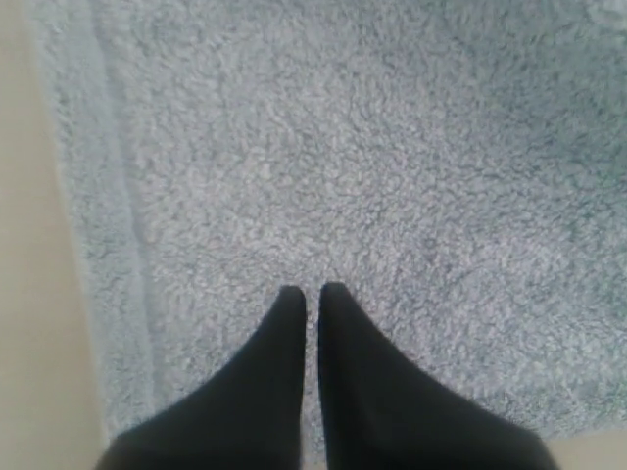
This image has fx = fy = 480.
How far back is pixel (482, 115) relative to pixel (297, 402), as seen by the camera? Round it. Answer in a sentence.
It's 7 centimetres deeper.

How far into the scene is pixel (372, 254), counting from the camera? Round it. Tell me briefly.
Roughly 14 centimetres from the viewpoint.

Say how far pixel (535, 397) is from pixel (482, 115). Round it. Tell me briefly.
Around 9 centimetres.

Estimate the distance from the camera to pixel (535, 397). Round it. Tell me briefly.
15 centimetres.

Which of the two, pixel (332, 378) or pixel (248, 219), is further from the camera? Answer in a sentence.
Pixel (248, 219) sits farther back.

What depth would a depth sensor at the camera report for pixel (181, 295)? Round it. Answer in a sentence.
I'd estimate 14 centimetres.

